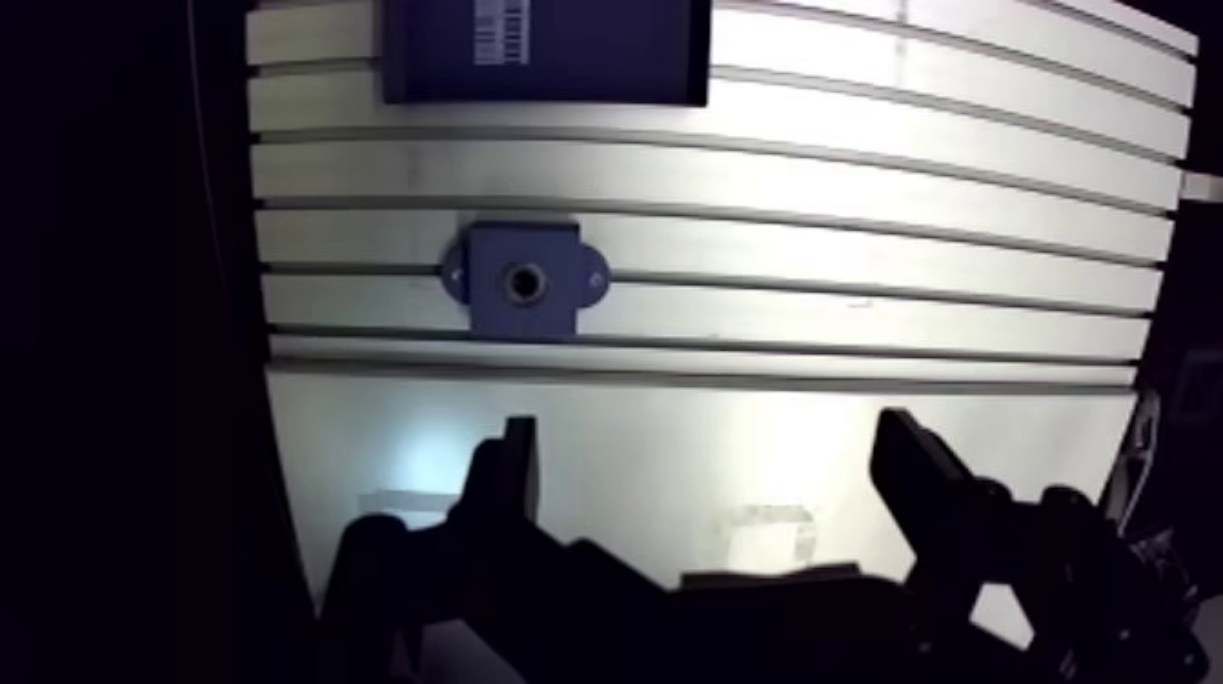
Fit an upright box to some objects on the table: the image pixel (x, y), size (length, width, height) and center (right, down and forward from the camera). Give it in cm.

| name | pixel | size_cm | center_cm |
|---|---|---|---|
| blue mounting block | [517, 281] | [11.5, 8.1, 2.1] | [-5.9, -4.4, 48.2] |

